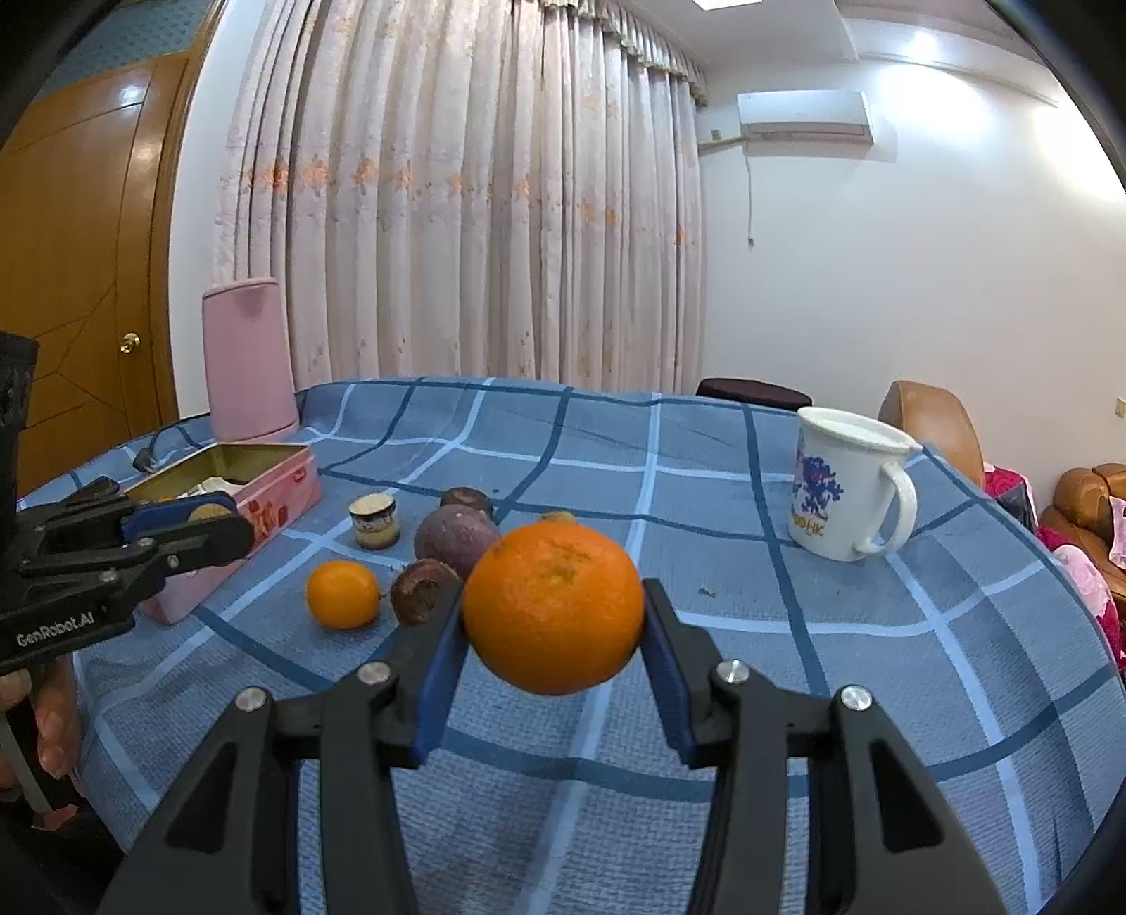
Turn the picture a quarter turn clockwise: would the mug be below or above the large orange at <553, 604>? below
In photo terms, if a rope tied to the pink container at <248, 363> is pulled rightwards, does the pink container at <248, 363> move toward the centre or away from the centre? toward the centre
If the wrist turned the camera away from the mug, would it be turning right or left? left
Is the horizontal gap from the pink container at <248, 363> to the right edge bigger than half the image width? yes
